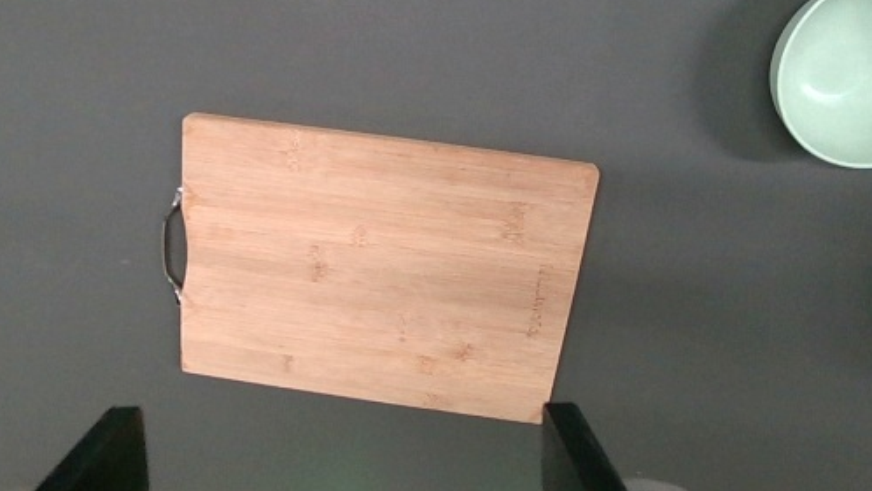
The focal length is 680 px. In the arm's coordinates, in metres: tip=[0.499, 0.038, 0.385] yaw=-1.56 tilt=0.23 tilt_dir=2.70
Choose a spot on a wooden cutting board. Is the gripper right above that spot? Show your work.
Wooden cutting board: pixel (389, 270)
Going straight down, the gripper lands at: (423, 128)
Error right in the picture ≈ -0.028 m
Error up in the picture ≈ -0.118 m
Picture right, in the arm's axes = (cos(yaw), sin(yaw)) = (cos(-1.56), sin(-1.56)) = (0.011, -1.000)
Picture up, in the arm's axes = (-sin(yaw), cos(yaw)) = (1.000, 0.011)
Move = error right × picture right + error up × picture up = -0.028 × (0.011, -1.000) + (-0.118) × (1.000, 0.011) = (-0.118, 0.027) m
New position = tip + move = (0.499, 0.038) + (-0.118, 0.027) = (0.381, 0.065) m
Distance to move = √((-0.118)² + 0.027²) = 0.121 m
Lined up (within 0.02 m)? 0.121 ≥ 0.02, so no
